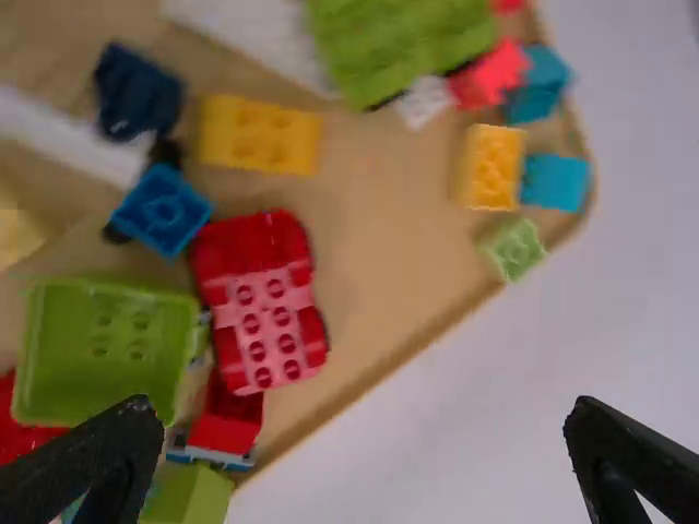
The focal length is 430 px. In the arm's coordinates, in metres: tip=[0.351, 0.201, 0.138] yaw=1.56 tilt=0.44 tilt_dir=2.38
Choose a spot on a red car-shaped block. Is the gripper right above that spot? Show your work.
Red car-shaped block: pixel (264, 300)
Spot straight below the gripper: (280, 298)
Offset right in the picture ≈ -0.009 m
Offset up in the picture ≈ -0.001 m
Picture right, in the arm's axes = (cos(yaw), sin(yaw)) = (cos(1.56), sin(1.56)) = (0.011, 1.000)
Picture up, in the arm's axes = (-sin(yaw), cos(yaw)) = (-1.000, 0.011)
Move = offset right × picture right + offset up × picture up = -0.009 × (0.011, 1.000) + (-0.001) × (-1.000, 0.011) = (0.001, -0.009) m
Target = tip + move = (0.351, 0.201) + (0.001, -0.009) = (0.352, 0.192) m
Length of the move = √(0.001² + (-0.009)²) = 0.009 m
Lined up (within 0.02 m)? 0.009 < 0.02, so yes
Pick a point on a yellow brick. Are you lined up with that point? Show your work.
Yellow brick: pixel (259, 132)
Spot straight below the gripper: (280, 298)
Offset right in the picture ≈ -0.008 m
Offset up in the picture ≈ 0.083 m
Picture right, in the arm's axes = (cos(yaw), sin(yaw)) = (cos(1.56), sin(1.56)) = (0.011, 1.000)
Picture up, in the arm's axes = (-sin(yaw), cos(yaw)) = (-1.000, 0.011)
Move = offset right × picture right + offset up × picture up = -0.008 × (0.011, 1.000) + 0.083 × (-1.000, 0.011) = (-0.083, -0.007) m
Target = tip + move = (0.351, 0.201) + (-0.083, -0.007) = (0.268, 0.194) m
Length of the move = √((-0.083)² + (-0.007)²) = 0.083 m
Lined up (within 0.02 m)? 0.083 ≥ 0.02, so no
